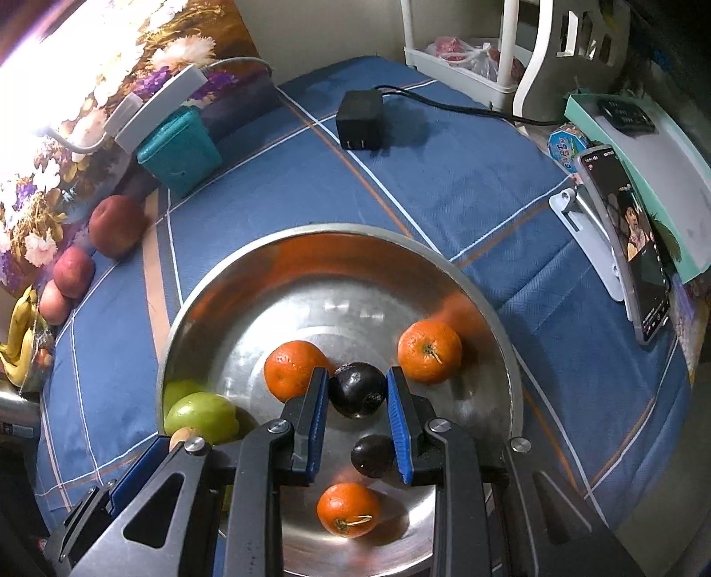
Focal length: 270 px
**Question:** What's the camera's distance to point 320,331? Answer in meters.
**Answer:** 0.182 meters or so.

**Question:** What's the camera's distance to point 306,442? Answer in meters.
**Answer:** 0.072 meters or so.

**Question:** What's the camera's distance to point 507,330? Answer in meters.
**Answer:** 0.161 meters or so.

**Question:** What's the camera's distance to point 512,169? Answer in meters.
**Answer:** 0.202 meters or so.

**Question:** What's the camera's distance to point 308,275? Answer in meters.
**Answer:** 0.187 meters or so.

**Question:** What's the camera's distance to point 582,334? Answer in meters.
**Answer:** 0.149 meters or so.

